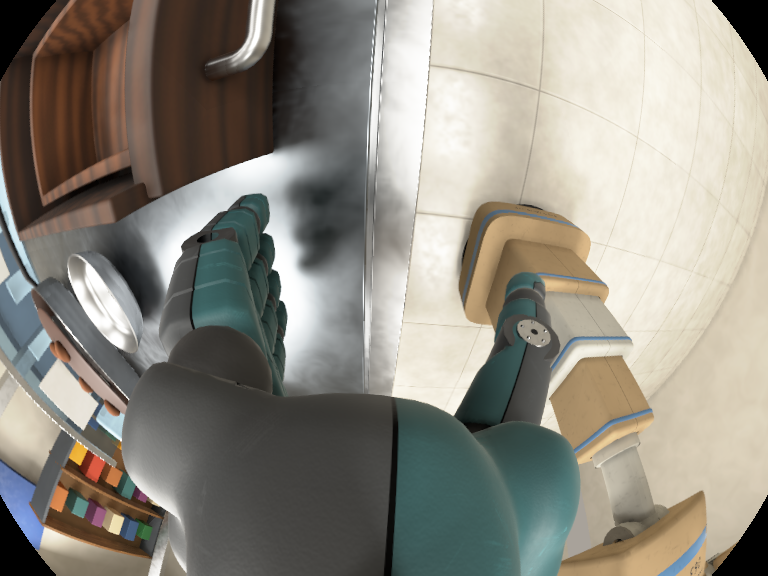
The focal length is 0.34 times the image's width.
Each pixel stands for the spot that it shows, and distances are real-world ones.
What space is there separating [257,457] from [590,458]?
798 millimetres

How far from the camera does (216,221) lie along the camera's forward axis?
101 mm

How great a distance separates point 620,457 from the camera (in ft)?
1.02

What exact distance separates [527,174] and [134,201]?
45.52 inches

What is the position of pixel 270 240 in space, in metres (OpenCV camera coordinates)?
(-0.075, -0.031, 0.161)

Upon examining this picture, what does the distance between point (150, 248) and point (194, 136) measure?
0.748 feet

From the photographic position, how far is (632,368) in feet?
5.28

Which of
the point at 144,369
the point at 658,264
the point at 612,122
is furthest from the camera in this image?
the point at 658,264

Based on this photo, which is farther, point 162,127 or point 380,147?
point 380,147

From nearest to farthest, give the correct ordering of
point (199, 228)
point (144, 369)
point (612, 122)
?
point (199, 228) → point (144, 369) → point (612, 122)

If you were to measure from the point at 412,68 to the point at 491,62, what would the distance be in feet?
2.94

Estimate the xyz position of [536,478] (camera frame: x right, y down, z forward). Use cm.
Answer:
(2.9, 3.6, 3.5)

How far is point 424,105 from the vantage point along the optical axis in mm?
179

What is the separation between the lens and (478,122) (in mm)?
804

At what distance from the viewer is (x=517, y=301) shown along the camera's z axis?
0.14m

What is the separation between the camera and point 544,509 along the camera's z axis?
0.099 ft

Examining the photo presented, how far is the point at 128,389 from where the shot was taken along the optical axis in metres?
0.38

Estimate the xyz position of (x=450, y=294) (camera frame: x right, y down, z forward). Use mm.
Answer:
(326, 32, 1260)

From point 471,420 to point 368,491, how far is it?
69 mm

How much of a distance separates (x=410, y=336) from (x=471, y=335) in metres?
0.35

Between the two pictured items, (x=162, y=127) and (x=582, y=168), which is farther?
(x=582, y=168)

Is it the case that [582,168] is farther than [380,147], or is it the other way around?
[582,168]

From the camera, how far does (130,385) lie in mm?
389
